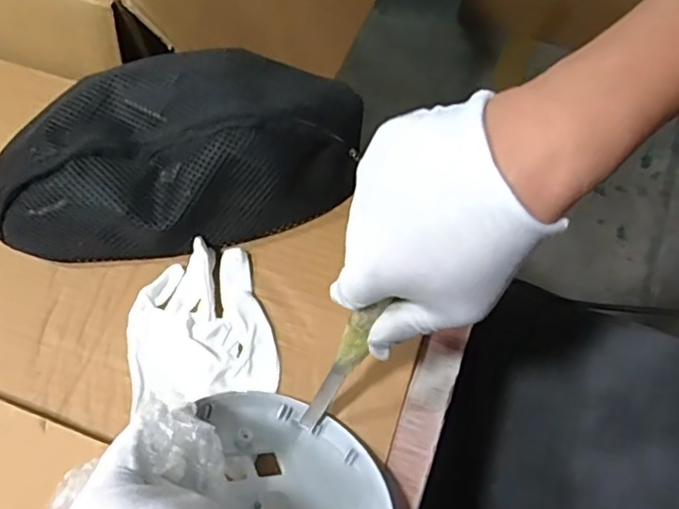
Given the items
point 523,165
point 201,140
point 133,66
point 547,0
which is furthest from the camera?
point 547,0

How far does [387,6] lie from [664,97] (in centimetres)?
122.1

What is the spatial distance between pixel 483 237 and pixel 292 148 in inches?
7.53

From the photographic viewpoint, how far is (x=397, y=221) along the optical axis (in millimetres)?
264

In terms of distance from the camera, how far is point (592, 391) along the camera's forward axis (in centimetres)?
51.3

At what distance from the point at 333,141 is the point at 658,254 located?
3.079 ft

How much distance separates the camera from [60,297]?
1.393ft

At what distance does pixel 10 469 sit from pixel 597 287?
1036mm

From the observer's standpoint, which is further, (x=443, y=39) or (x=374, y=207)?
(x=443, y=39)

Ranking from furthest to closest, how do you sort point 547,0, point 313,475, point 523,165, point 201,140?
point 547,0, point 201,140, point 313,475, point 523,165

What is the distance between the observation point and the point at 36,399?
1.284 feet

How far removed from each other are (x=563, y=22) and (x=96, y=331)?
1.22m

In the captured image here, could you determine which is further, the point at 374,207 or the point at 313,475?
the point at 313,475

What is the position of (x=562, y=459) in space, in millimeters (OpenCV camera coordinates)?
(184, 169, 504)

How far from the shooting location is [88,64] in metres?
0.49

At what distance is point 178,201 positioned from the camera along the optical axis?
40.9 centimetres

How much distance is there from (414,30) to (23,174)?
1139 millimetres

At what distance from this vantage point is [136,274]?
434 mm

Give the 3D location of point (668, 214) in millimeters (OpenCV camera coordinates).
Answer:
(610, -74, 1138)

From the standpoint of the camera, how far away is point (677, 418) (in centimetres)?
46.6

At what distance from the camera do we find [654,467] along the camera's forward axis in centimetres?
45.4

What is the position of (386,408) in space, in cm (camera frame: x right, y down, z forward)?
(3.0, 10.1, 39.7)
